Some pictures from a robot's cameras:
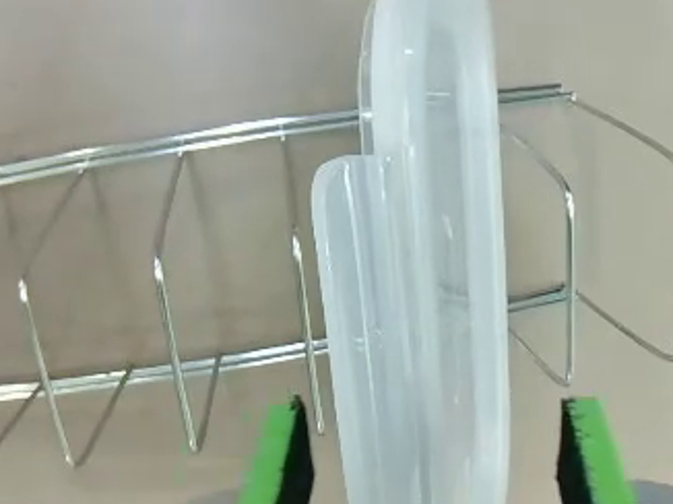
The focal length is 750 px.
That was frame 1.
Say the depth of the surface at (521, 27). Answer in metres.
0.272
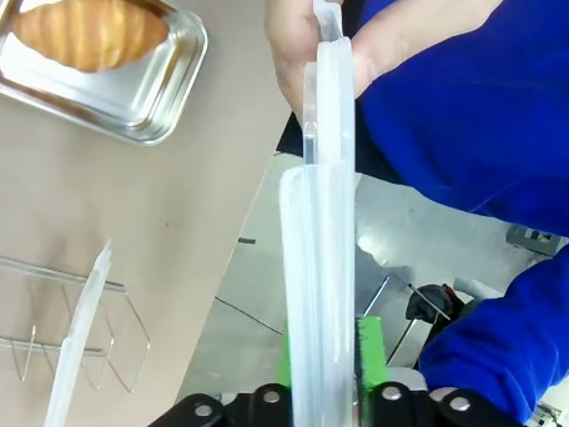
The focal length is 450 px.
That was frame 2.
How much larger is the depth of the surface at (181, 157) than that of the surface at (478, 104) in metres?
0.076
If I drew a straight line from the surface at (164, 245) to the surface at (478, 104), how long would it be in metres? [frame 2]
0.359
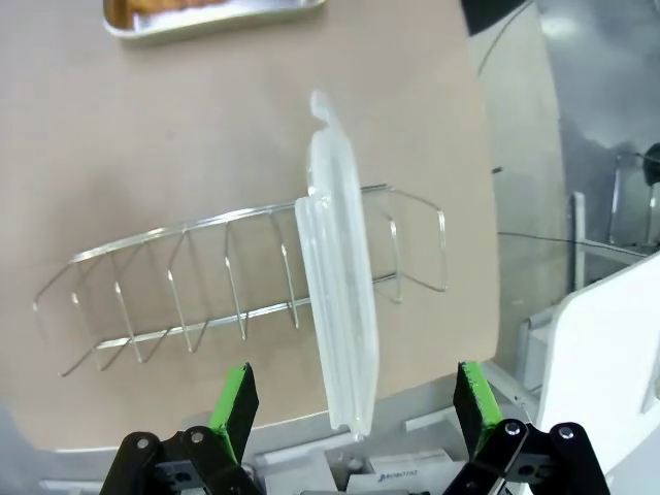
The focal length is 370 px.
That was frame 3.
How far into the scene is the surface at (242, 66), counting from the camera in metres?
0.288
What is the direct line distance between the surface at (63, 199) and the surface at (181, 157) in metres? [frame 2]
0.132
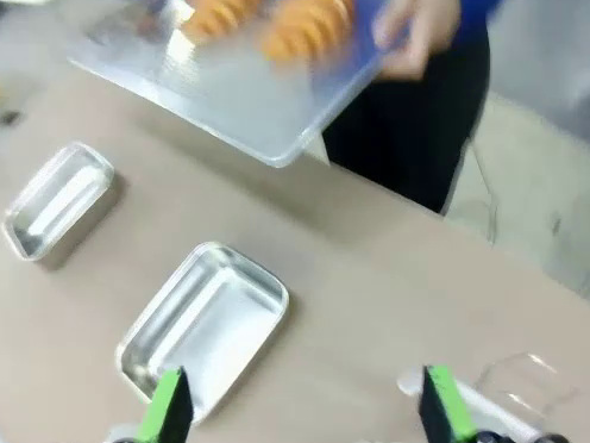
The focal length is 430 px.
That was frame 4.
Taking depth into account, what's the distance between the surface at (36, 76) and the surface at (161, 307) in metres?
2.676
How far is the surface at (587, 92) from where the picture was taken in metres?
1.567
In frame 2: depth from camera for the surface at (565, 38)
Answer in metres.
0.299
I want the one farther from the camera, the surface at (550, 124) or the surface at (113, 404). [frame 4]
surface at (550, 124)
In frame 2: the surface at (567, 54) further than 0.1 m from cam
yes
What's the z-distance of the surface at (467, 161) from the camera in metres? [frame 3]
0.353
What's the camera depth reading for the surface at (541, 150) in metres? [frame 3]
1.377
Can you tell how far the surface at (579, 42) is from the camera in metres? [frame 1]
0.276
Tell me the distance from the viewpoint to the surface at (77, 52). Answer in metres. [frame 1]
0.259
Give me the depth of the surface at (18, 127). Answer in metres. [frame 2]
0.361
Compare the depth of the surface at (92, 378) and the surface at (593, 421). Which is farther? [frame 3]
surface at (593, 421)
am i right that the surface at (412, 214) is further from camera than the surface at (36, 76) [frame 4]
no
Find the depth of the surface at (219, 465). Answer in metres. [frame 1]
0.318
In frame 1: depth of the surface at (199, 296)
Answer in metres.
0.293
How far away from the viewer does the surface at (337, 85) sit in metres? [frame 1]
0.273
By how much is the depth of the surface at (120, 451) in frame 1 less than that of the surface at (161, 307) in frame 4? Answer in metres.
0.152
